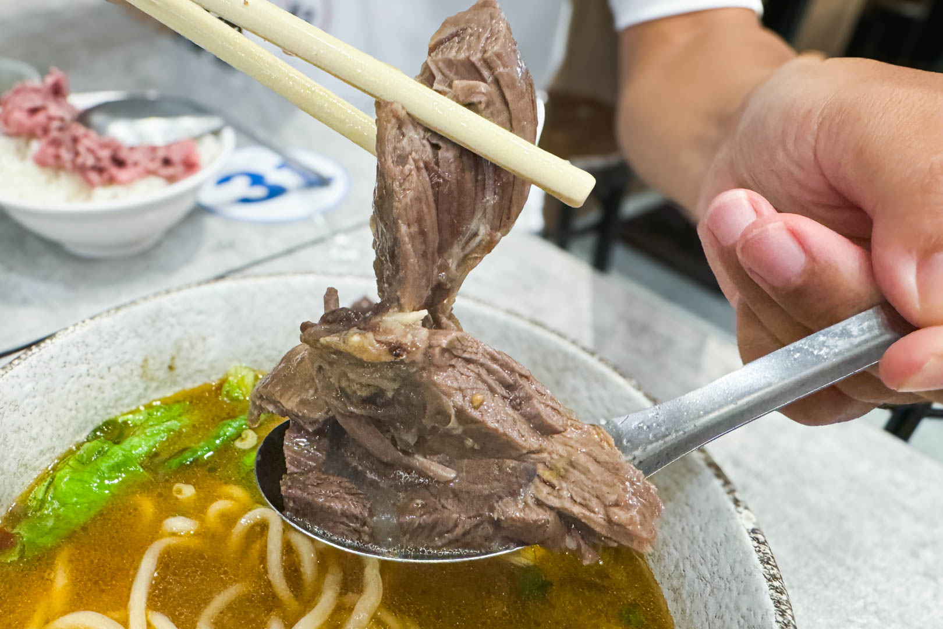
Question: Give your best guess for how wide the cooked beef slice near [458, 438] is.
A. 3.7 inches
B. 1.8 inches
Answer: B

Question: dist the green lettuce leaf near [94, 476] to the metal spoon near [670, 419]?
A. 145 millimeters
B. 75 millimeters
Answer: A

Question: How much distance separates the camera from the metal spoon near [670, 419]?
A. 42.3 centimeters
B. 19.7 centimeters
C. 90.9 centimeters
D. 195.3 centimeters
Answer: B

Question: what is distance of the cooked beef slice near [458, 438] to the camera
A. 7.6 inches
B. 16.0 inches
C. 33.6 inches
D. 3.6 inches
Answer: A

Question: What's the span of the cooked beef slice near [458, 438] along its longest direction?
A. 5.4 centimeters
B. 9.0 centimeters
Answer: B

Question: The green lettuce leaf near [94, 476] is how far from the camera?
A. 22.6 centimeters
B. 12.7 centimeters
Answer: A

